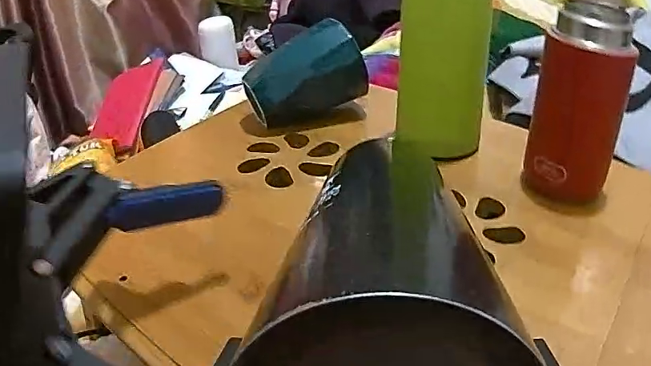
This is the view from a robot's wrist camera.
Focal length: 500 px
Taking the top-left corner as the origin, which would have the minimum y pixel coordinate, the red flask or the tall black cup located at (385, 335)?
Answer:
The red flask
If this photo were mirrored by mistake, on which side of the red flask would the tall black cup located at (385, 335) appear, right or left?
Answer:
Right
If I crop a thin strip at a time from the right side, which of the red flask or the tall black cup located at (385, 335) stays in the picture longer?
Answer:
The tall black cup
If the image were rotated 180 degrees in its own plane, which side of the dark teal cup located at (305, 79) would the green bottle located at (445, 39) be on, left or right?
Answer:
Left
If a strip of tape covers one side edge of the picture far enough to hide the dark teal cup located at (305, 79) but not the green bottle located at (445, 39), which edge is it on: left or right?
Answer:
Left
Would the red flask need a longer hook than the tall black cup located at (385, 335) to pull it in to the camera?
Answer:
Yes
